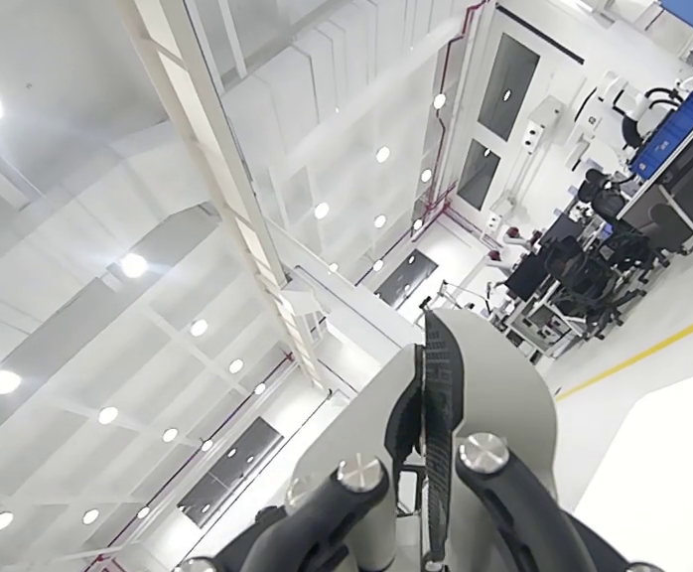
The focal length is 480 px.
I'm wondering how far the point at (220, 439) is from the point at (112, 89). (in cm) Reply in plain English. The segment joining the point at (112, 89) and the point at (220, 439) has a length of 512.4 cm.
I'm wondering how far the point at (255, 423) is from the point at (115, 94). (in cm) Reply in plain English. The segment joining the point at (115, 94) and the point at (255, 423) has a length of 506.1 cm.
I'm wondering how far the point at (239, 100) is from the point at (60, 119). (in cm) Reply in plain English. The segment joining the point at (60, 119) and the point at (239, 100) has a length of 130.6 cm.
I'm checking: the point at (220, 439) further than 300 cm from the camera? yes
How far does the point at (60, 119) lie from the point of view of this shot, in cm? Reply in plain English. Measured from the camera, the point at (60, 119) is 355.2 cm away.
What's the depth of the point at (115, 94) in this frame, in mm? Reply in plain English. The z-distance from the camera to the point at (115, 94) is 3765 mm.
